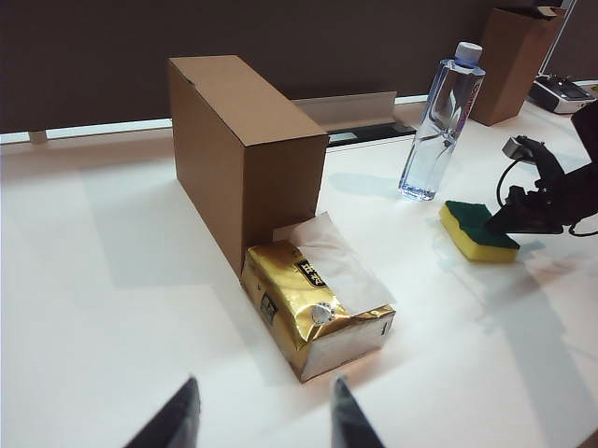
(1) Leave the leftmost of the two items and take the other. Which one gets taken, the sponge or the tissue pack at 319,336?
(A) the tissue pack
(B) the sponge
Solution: B
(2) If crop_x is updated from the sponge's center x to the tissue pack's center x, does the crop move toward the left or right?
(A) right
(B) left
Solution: B
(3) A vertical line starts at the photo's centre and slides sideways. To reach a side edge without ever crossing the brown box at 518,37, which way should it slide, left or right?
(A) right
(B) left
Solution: B
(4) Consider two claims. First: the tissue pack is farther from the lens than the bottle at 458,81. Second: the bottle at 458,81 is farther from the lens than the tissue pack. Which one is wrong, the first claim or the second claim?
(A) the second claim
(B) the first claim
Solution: B
